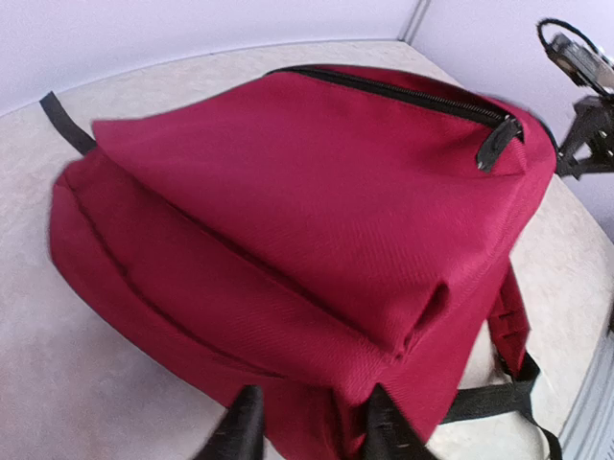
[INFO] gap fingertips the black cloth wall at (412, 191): not found
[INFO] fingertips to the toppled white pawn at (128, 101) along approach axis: not in view
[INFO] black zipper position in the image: (403, 91)
